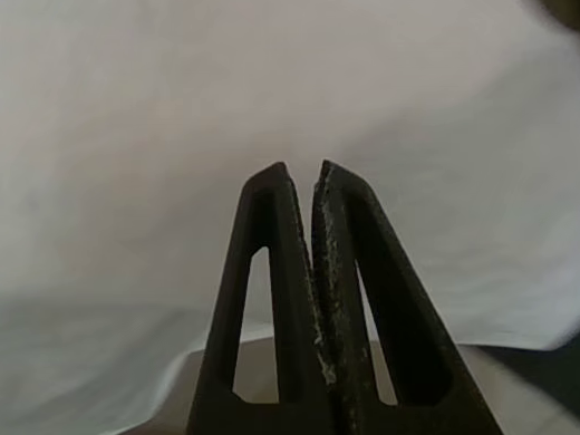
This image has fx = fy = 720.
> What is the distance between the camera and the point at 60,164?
7.4 inches.
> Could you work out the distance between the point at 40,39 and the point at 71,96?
0.6 inches.
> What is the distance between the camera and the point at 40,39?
7.1 inches.
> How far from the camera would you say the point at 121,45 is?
7.4 inches.
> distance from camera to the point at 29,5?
7.0 inches.
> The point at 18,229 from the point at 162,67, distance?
2.3 inches.
